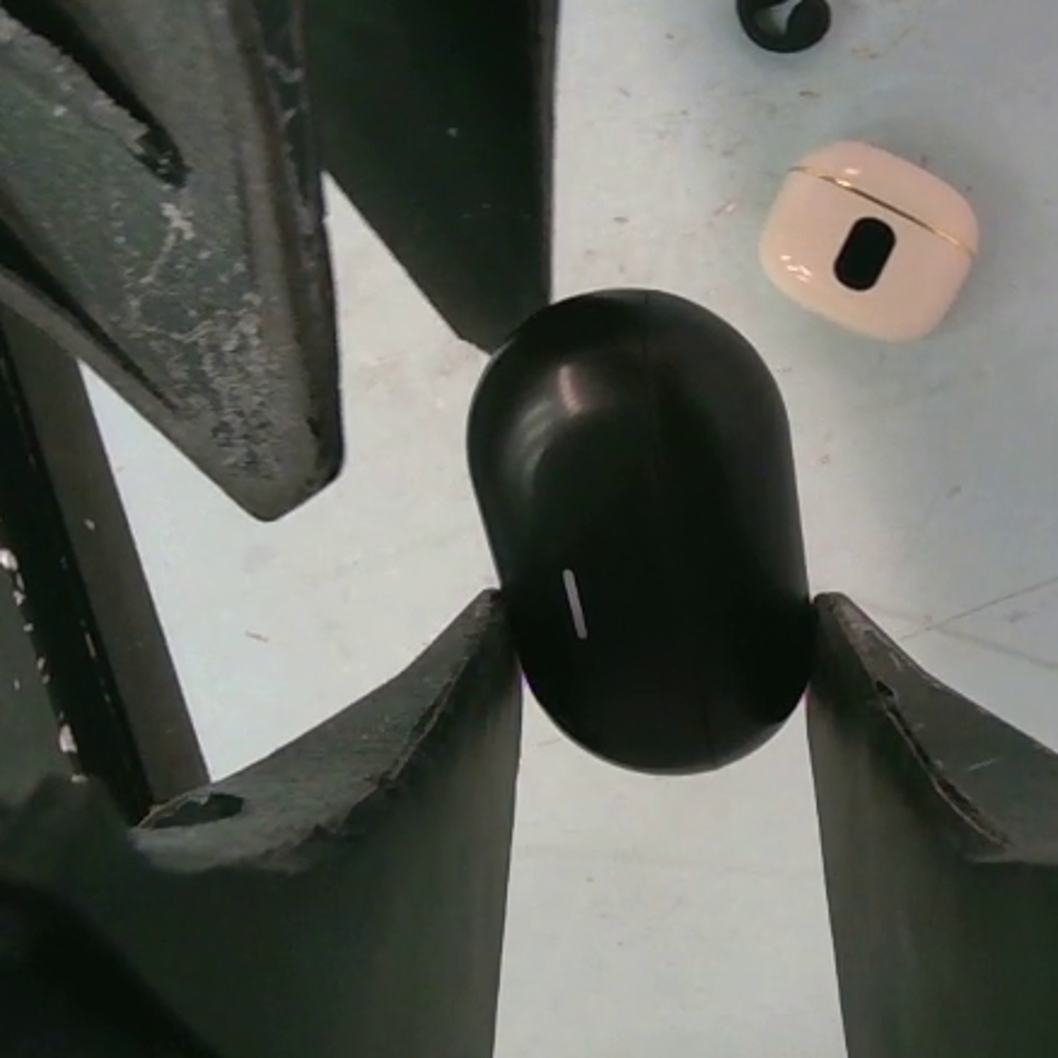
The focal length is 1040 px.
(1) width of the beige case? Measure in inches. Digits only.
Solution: 2.1
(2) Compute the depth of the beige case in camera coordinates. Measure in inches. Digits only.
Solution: 10.4
